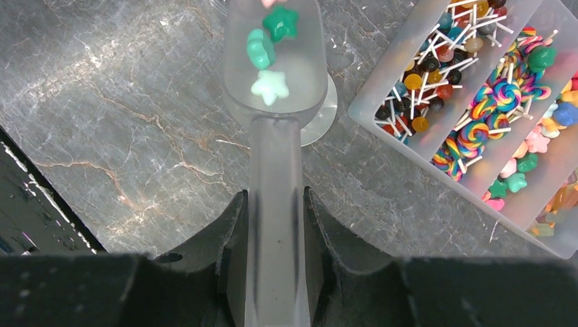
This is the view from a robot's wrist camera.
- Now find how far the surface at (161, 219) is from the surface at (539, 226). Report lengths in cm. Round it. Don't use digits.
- Forty-two centimetres
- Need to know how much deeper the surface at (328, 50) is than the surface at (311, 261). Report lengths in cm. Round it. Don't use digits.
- Nineteen centimetres
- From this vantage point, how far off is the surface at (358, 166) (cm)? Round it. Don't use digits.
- Thirty-three centimetres
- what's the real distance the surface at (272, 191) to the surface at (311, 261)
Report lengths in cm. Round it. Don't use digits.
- Five centimetres
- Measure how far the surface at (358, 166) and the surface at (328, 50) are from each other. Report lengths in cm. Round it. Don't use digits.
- Twelve centimetres
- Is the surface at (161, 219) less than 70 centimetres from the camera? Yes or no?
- Yes
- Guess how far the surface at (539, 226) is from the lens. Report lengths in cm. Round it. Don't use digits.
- Thirty-six centimetres
